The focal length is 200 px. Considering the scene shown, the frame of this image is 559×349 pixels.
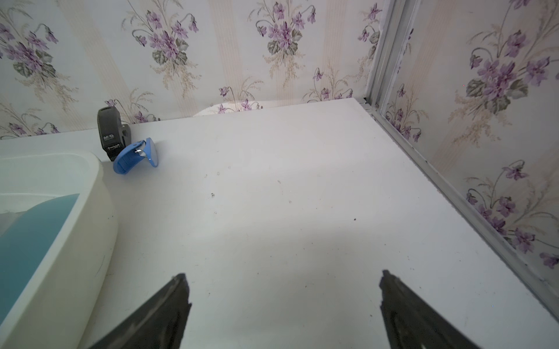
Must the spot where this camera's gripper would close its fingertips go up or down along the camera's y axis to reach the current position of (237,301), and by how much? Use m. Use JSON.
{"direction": "down", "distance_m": 0.057}

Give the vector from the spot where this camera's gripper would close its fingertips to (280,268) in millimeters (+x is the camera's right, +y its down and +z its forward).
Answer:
(0, 37, 99)

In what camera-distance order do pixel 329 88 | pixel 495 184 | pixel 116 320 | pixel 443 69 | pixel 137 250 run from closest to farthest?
pixel 116 320, pixel 137 250, pixel 495 184, pixel 443 69, pixel 329 88

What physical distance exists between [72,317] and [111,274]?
0.171ft

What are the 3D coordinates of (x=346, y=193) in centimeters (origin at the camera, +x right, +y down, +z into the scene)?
(8.7, 2.4, 25.6)

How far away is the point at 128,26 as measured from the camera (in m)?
0.326

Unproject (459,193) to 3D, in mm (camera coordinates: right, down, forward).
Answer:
(289, 30, 314)

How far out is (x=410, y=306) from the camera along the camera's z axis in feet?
0.238

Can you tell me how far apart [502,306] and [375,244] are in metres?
0.105

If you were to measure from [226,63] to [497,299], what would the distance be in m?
0.472

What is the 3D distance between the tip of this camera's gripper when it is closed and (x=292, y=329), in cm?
9.6

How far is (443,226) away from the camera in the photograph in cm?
22.2

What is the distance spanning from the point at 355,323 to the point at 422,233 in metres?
0.122

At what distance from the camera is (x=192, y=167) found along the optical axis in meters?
0.299

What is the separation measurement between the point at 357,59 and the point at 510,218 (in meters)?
0.353

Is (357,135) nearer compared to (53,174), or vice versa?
(53,174)

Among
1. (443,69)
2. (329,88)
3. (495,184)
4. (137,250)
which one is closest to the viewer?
(137,250)

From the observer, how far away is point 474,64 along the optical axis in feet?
0.894

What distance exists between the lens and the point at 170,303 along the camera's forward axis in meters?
0.081

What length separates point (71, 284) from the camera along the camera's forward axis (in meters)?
0.144

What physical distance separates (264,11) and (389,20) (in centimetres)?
24.3

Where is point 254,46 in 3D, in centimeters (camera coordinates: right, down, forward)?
(-4.7, -22.6, 37.2)

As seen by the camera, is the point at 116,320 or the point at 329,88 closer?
the point at 116,320

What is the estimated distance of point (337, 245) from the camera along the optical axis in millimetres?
210

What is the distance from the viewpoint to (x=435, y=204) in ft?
0.802

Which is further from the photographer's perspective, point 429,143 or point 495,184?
point 429,143

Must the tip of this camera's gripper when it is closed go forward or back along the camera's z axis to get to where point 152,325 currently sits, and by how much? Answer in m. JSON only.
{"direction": "back", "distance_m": 0.024}
